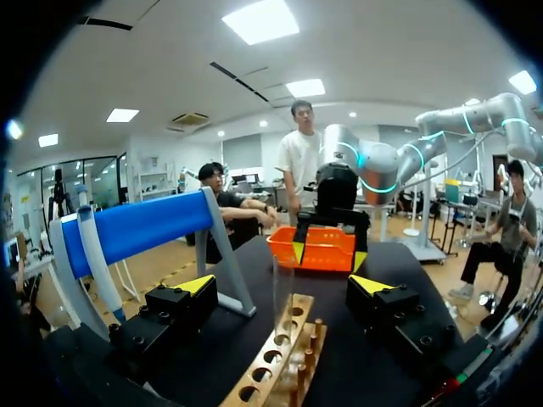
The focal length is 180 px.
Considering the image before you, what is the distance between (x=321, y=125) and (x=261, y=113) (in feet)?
6.320

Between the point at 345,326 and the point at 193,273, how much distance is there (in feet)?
6.772

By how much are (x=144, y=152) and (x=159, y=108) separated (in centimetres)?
163.6

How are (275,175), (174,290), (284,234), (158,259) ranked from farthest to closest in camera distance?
(275,175) → (158,259) → (284,234) → (174,290)

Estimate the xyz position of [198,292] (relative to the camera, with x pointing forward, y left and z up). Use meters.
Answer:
(0.082, 0.043, -0.043)

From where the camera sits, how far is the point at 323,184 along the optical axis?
0.284 metres

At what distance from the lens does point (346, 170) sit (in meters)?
0.280

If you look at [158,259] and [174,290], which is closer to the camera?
[174,290]

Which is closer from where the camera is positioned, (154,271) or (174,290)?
(174,290)

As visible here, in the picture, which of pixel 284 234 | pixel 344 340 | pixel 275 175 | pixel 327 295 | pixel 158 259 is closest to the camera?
pixel 344 340

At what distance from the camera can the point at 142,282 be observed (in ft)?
5.101

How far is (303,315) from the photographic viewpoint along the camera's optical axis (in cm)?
23.7

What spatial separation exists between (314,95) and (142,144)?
167.36 inches

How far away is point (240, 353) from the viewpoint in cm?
23.7

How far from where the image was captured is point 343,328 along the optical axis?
283 mm

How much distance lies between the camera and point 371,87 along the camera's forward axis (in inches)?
92.28

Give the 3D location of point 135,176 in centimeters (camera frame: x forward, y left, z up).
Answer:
(332.6, 357.3, 87.6)

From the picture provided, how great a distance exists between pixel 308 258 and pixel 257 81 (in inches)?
114.02

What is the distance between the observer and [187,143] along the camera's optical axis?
470.8cm

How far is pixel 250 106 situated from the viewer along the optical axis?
332.9 centimetres

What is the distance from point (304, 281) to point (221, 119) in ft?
14.845

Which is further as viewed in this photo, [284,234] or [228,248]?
[284,234]

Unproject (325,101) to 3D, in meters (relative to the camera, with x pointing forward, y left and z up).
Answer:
(3.184, -0.951, 2.331)
